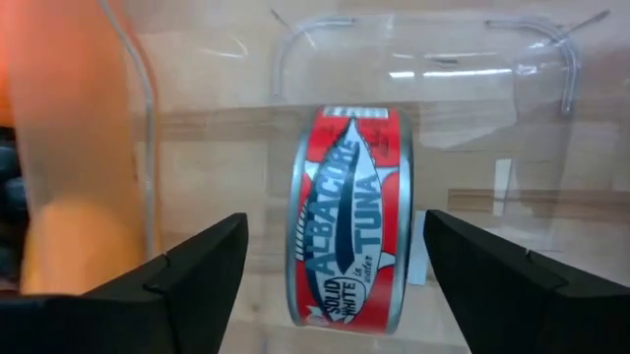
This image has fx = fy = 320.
Please report the distance between the fingertips and the can.
Answer:
0.8in.
